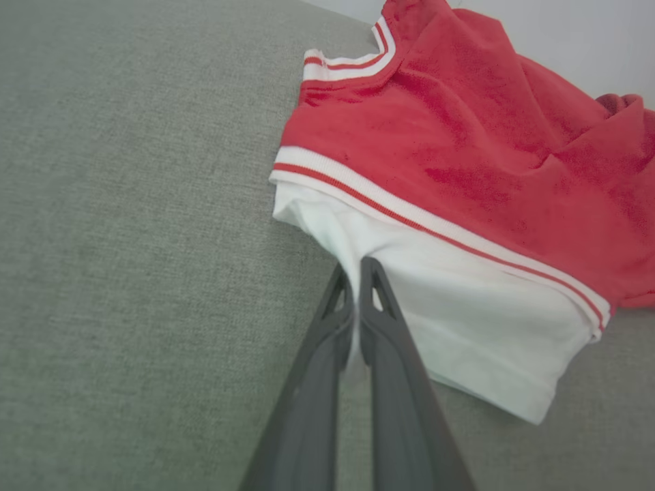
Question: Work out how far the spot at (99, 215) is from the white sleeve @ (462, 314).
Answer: 15.1 centimetres

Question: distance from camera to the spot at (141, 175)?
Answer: 14.7 centimetres

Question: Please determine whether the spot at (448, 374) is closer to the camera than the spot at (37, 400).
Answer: no

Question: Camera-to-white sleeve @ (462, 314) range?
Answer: 13.3 centimetres

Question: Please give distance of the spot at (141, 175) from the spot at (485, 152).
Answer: 18.3 centimetres

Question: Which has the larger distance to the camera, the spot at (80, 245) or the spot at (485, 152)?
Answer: the spot at (485, 152)

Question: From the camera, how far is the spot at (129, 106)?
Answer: 16.7 centimetres

